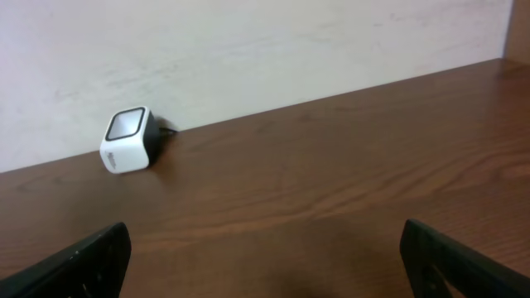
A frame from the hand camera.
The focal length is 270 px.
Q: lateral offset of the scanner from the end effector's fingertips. 0.239 meters to the left
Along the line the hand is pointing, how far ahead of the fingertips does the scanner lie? 0.361 meters
